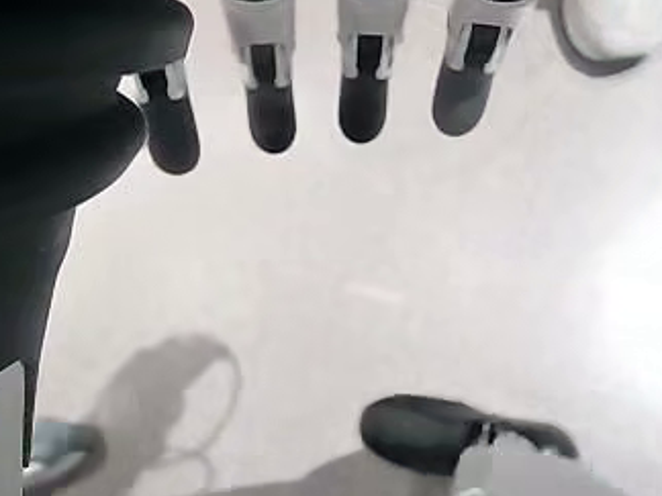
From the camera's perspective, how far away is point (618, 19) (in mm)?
519

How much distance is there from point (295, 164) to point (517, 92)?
220mm

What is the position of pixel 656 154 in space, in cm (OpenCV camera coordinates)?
(28.1, -8.0, 54.5)

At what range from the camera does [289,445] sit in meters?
0.60

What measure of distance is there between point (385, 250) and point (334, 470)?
0.21 metres

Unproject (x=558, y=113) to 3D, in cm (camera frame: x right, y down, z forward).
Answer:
(20.5, -12.0, 56.7)

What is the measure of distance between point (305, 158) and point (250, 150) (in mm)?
59

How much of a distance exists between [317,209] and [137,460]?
0.30 m

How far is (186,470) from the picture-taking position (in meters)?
0.61

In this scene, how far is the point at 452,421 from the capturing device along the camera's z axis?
54.5 cm

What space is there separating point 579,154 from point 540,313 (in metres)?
0.15

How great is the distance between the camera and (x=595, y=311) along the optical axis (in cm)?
54.6

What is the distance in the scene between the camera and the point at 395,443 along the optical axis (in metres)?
0.56

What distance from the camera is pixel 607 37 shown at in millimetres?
528

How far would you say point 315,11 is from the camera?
63.3 centimetres

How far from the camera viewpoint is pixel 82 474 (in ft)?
2.07

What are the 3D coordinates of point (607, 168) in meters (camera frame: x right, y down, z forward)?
(0.243, -0.068, 0.553)

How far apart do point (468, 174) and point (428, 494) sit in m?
0.29
